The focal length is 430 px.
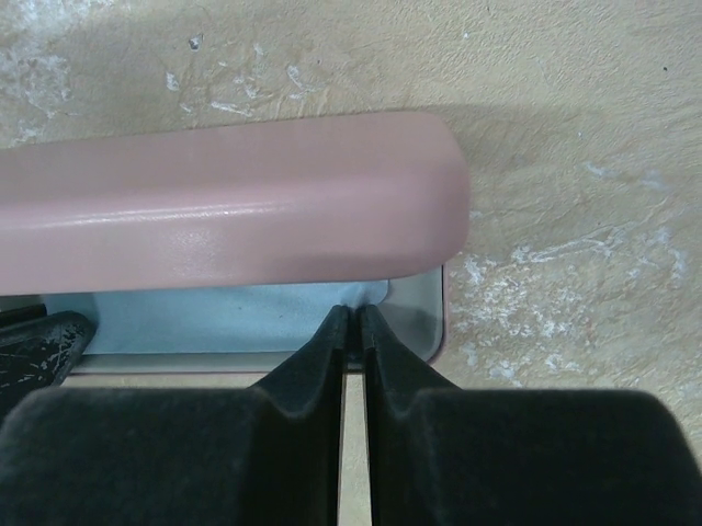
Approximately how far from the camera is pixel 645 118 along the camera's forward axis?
0.124 m

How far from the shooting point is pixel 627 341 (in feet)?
0.482

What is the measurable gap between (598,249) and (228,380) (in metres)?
0.142

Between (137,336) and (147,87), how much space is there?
9.1 centimetres

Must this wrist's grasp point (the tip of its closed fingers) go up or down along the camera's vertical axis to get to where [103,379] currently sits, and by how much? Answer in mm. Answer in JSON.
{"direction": "down", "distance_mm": 29}

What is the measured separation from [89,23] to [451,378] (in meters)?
0.169

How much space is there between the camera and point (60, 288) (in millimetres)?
103

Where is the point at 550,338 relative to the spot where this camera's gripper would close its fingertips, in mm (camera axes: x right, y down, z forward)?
(68, 8, 0)

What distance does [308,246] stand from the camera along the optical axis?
91 millimetres

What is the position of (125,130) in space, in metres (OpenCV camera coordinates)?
(-0.078, -0.046, 0.143)

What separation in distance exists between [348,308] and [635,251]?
0.311 ft

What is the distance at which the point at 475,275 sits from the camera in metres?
0.145

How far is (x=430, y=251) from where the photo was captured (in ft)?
0.300

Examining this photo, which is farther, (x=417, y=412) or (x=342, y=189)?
(x=342, y=189)

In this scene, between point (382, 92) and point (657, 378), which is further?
point (657, 378)

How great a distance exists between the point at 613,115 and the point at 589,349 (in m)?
0.077

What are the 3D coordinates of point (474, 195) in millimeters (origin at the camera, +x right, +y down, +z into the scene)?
(37, -23, 137)

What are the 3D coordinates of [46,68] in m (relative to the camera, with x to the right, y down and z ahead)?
(-0.102, -0.065, 0.139)

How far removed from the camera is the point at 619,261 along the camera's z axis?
0.139m

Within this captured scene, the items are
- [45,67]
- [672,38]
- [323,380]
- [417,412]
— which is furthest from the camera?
[45,67]

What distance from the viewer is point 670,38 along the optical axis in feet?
0.385

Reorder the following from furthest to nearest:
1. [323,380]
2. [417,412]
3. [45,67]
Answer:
1. [45,67]
2. [323,380]
3. [417,412]

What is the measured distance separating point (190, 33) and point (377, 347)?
11.0cm

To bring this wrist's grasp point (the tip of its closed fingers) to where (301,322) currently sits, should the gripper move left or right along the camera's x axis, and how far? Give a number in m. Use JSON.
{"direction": "left", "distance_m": 0.020}

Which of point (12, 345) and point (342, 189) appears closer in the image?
point (342, 189)

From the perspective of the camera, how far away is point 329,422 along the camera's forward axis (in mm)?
76

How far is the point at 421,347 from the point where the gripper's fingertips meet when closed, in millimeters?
27
